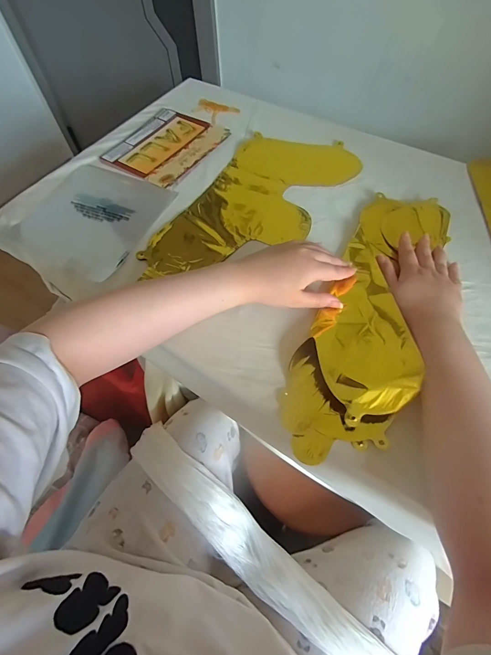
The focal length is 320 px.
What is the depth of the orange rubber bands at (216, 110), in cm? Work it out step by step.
Edges: (198, 102), (239, 114)
Real size ≈ 9.1 cm
Size in the image = √((239 - 198)² + (114 - 102)²) = 43 px
Distance from the camera = focal length × real size / size in the image = 320 × 9.1 / 43 = 67.7 cm
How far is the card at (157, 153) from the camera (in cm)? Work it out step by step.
Edges: (100, 158), (229, 132)
Real size ≈ 25.1 cm
Size in the image = √((229 - 100)² + (158 - 132)²) = 132 px
Distance from the camera = focal length × real size / size in the image = 320 × 25.1 / 132 = 60.8 cm
